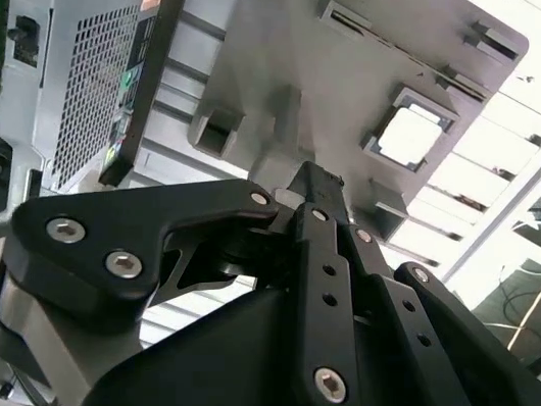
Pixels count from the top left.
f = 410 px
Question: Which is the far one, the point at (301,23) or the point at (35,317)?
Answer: The point at (301,23).

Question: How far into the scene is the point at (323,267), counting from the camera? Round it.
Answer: 4 inches.

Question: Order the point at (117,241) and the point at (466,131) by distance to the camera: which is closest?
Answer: The point at (117,241).

